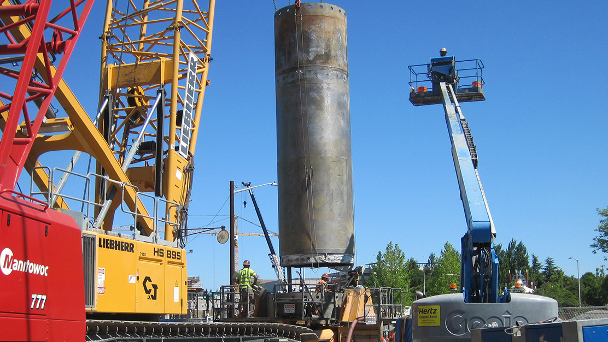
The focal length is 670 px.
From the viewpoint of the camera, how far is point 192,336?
13.8 metres

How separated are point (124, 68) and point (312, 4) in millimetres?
5787

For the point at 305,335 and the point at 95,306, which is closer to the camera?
the point at 95,306

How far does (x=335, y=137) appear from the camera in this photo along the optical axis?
18.8 meters

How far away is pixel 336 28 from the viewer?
19.5m

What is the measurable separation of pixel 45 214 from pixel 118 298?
464 cm

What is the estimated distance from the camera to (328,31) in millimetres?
19252

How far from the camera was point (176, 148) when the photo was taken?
1855 centimetres

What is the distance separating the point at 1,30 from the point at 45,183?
6773mm

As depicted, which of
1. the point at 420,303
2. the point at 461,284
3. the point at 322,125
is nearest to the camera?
the point at 420,303

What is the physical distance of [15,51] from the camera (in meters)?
9.58

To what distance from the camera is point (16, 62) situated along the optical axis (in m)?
11.5

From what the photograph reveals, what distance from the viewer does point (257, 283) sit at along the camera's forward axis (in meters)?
19.8

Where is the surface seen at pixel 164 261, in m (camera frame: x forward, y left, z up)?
(12.84, 2.71, -1.76)

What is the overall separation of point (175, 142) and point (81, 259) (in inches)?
433

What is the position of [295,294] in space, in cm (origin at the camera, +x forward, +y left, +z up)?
(1842, 24, -340)

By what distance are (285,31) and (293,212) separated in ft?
17.5

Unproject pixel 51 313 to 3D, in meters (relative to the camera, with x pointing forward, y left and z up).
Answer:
(6.98, 2.68, -1.51)

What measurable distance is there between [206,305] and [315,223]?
6209 mm

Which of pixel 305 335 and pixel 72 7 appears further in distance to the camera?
pixel 305 335

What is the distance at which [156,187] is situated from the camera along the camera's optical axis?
16406 mm

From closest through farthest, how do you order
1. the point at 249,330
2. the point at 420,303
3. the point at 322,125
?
the point at 420,303 → the point at 249,330 → the point at 322,125
